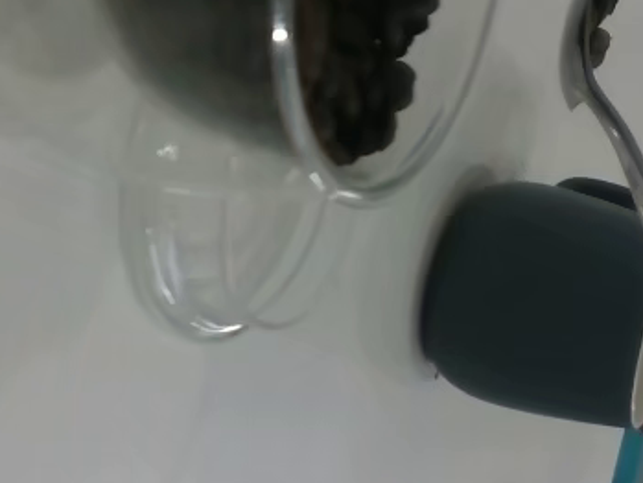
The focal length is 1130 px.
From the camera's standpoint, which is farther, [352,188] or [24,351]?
[24,351]

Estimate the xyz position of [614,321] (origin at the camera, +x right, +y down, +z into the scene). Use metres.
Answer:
(0.109, 0.030, 0.416)

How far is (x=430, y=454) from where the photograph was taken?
1.716 feet

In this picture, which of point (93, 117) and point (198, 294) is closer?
point (93, 117)

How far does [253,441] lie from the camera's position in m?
0.365

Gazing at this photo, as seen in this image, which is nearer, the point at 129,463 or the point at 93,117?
the point at 93,117

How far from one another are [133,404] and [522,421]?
407mm

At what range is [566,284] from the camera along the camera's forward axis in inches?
16.79

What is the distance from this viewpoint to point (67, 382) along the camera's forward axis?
0.900 feet

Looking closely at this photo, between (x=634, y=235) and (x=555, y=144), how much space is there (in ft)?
0.541

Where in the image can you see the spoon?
(632, 153)

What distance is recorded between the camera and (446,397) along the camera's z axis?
1.724 ft

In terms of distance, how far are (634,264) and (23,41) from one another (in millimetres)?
264

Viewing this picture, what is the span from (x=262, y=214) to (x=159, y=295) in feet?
0.166

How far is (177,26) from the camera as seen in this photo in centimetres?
18.1

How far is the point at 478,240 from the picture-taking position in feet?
1.465

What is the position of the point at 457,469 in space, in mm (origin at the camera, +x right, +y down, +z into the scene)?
(69, 115, 568)

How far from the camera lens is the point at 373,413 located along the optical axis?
448mm

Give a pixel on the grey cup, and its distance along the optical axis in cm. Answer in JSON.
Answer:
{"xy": [540, 294], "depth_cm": 42.9}
